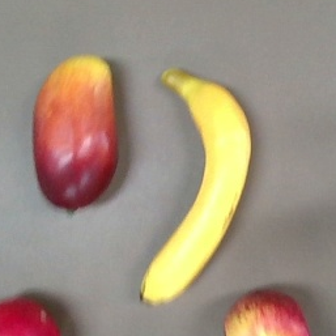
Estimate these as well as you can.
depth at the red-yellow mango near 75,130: 38.9 cm
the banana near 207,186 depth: 39.2 cm
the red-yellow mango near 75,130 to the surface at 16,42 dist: 11.5 cm
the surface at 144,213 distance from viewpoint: 43.5 cm
